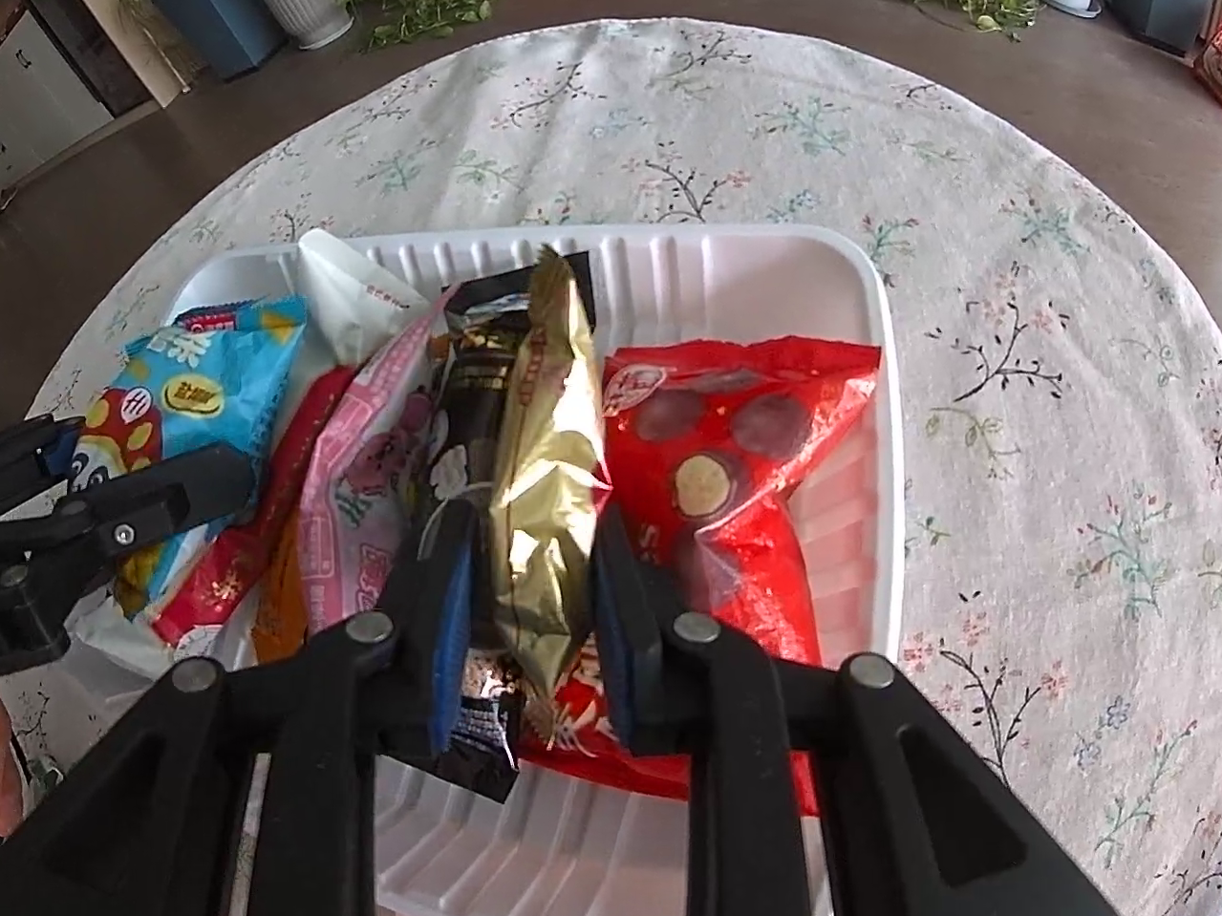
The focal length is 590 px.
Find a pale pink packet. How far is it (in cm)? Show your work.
Position in the image: (369, 451)
Edges: (314, 445), (418, 472)
Size in pixels = √((418 - 314)² + (472 - 445)²) = 107 px
Physical size ≈ 2.6 cm
Depth = focal length × physical size / size in pixels = 590 × 2.6 / 107 = 14.3 cm
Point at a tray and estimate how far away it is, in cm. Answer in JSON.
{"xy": [575, 864], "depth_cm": 10.7}
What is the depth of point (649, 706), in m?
0.067
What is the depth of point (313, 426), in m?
0.159
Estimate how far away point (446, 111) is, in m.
0.300
